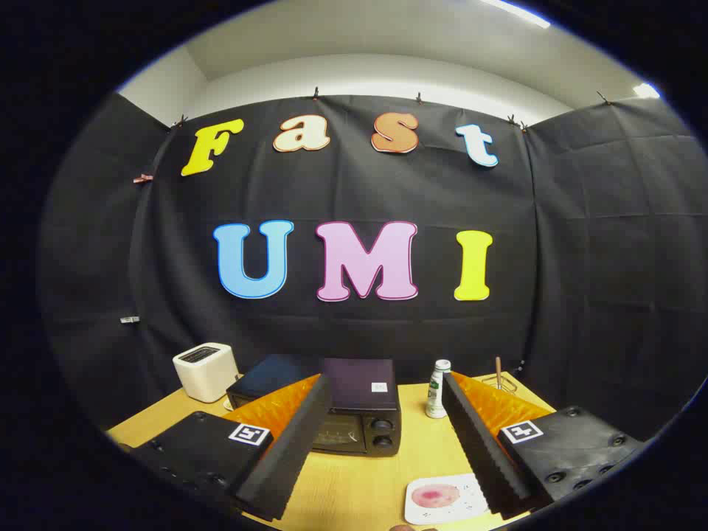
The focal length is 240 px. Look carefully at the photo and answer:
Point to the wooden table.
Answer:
(369, 487)

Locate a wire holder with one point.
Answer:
(498, 377)

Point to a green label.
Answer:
(438, 389)

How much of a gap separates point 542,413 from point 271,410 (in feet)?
0.416

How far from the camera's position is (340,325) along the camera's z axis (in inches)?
33.21

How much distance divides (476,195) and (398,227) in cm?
39.8

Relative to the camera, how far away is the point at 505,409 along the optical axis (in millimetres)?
74

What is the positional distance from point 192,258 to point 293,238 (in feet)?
1.497

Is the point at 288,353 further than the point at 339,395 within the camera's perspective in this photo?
Yes

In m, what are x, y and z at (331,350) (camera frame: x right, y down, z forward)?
(-0.091, 0.356, 0.838)

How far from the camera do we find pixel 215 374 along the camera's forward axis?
566 millimetres

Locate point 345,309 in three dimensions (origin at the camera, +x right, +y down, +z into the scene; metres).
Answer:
(-0.033, 0.178, 0.848)

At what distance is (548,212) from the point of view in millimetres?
838

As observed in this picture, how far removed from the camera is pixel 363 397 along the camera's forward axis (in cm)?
36.6

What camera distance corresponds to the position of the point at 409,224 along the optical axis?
2.857 feet

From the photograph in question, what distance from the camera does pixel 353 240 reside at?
0.860m

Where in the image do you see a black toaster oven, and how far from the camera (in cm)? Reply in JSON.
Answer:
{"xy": [354, 413], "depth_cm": 32.8}

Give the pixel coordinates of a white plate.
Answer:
(442,498)

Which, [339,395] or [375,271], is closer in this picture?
[339,395]

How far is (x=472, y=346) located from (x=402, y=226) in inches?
24.82

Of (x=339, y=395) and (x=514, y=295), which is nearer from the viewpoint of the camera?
(x=339, y=395)

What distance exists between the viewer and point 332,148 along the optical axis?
34.67 inches

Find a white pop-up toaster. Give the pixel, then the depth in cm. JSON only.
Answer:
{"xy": [206, 371], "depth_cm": 53.0}
